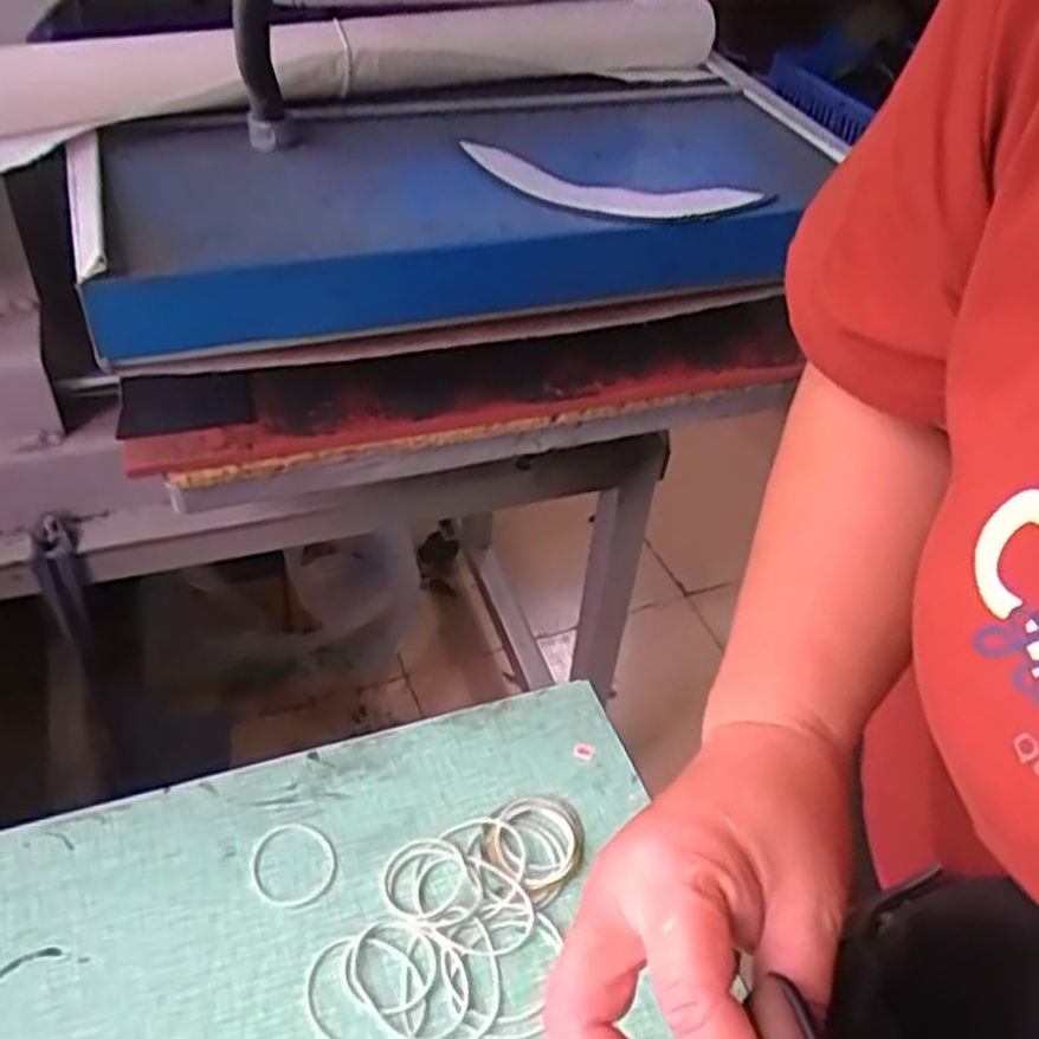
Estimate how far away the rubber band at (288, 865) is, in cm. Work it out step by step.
Edges: (248, 865), (337, 865)
Actual size ≈ 4.4 cm
Size in pixels = 337 − 248 = 89 px
Focal length ≈ 940 px
Distance = focal length × actual size ÷ size in pixels = 940 × 4.4 ÷ 89 = 46.5 cm
